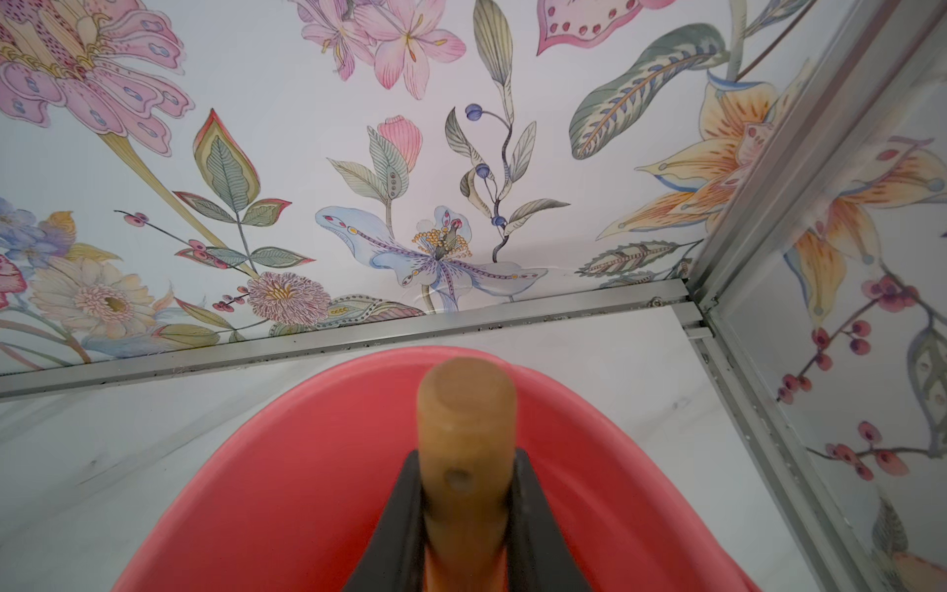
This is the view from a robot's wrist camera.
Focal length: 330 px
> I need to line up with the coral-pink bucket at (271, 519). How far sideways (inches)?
Left by 3.5in.
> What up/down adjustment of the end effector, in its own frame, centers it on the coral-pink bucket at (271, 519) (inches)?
Down by 2.8in.
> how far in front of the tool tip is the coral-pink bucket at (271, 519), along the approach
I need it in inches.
1.1in.
